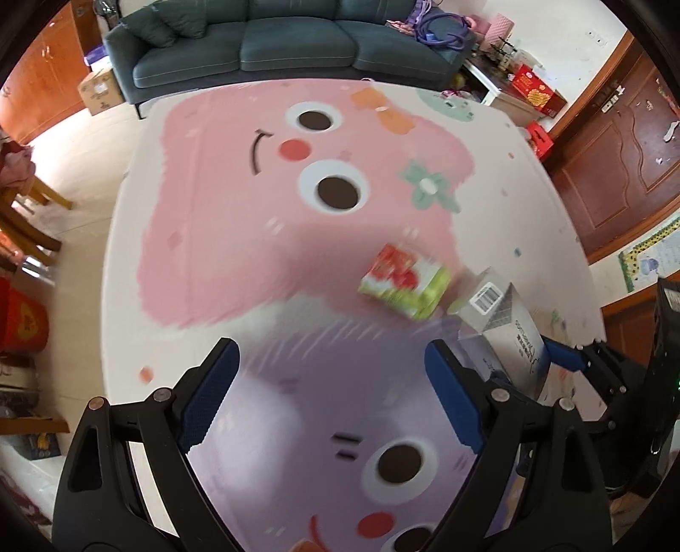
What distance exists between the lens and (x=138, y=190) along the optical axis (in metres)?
0.216

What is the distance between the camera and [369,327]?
20.4cm

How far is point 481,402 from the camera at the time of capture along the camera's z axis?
2.82 inches

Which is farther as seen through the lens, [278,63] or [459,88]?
[459,88]

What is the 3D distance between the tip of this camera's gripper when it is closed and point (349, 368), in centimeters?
7.5

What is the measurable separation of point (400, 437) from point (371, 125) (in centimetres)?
34.3

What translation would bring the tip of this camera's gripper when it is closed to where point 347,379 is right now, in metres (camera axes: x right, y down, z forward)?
(0.011, 0.051, 0.056)

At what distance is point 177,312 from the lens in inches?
7.20

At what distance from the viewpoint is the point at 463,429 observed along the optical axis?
73 millimetres

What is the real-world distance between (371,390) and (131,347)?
202 mm

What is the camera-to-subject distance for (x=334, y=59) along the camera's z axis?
107.1 centimetres

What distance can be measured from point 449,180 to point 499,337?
204 mm

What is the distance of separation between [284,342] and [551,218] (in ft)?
1.404

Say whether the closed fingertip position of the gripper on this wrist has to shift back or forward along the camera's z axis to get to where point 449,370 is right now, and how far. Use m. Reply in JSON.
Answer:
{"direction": "back", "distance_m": 0.035}

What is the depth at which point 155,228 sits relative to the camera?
20.5cm

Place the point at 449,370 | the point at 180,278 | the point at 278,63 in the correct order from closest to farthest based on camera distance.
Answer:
the point at 449,370 → the point at 180,278 → the point at 278,63

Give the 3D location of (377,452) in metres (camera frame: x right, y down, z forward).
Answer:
(0.034, 0.146, 0.166)

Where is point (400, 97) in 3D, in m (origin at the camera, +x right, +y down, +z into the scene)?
(0.107, -0.271, 0.345)

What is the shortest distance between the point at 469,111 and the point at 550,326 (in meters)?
0.391

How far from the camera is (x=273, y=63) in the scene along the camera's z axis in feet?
3.365

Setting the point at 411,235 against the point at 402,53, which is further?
the point at 402,53

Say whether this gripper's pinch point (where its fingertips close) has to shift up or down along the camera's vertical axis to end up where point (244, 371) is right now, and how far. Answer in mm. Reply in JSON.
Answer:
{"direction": "down", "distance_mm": 43}

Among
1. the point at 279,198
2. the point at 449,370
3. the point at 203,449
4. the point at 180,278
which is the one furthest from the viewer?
the point at 279,198

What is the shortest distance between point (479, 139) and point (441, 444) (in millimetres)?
426

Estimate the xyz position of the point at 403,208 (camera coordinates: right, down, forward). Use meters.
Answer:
(0.070, -0.059, 0.254)

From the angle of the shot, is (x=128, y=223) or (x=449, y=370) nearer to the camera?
(x=449, y=370)

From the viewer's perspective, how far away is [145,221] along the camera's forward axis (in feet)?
0.674
